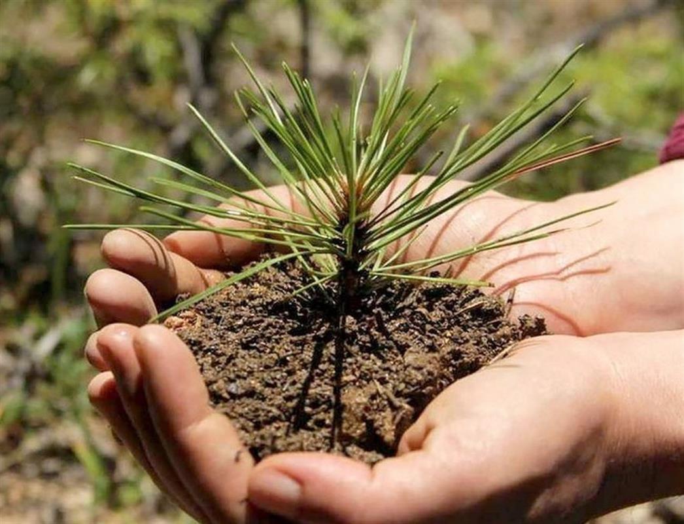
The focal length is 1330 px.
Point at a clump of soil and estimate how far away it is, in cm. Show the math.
Pixel: (299, 357)
Edge pixels: (201, 369), (543, 330)
Apparent span = √((543 - 201)² + (369 - 330)²) = 344 px
True span ≈ 9.5 cm
Distance = focal length · true span / apparent span = 1330 · 9.5 / 344 = 36.7 cm
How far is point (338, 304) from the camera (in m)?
0.379
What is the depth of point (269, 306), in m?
0.380
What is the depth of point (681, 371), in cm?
40.4
